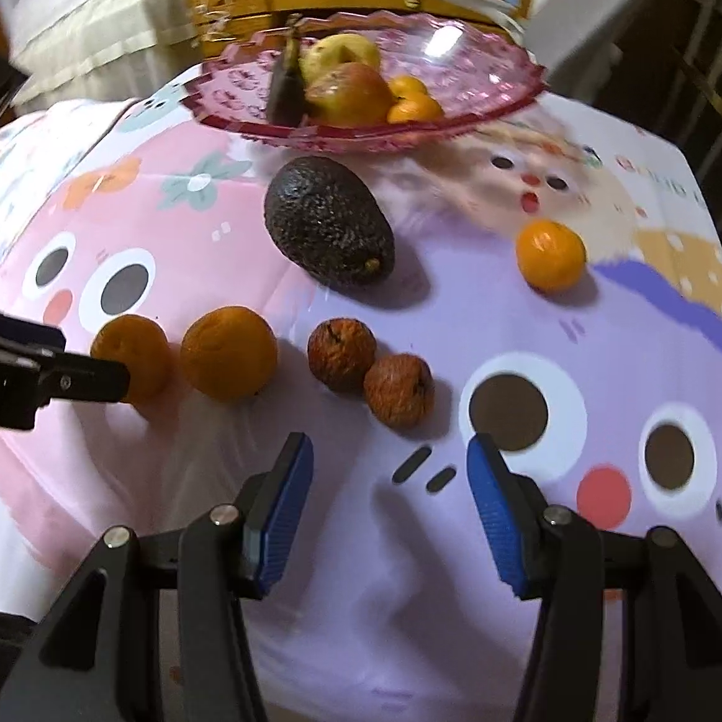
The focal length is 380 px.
Select the object that is smaller in real life: the small lone mandarin seen at (551, 255) or the dark pebbly avocado seen at (329, 228). Answer: the small lone mandarin
If the small lone mandarin seen at (551, 255) stays put, which way does the dark pebbly avocado seen at (329, 228) go to reach it, right or left? Answer: right
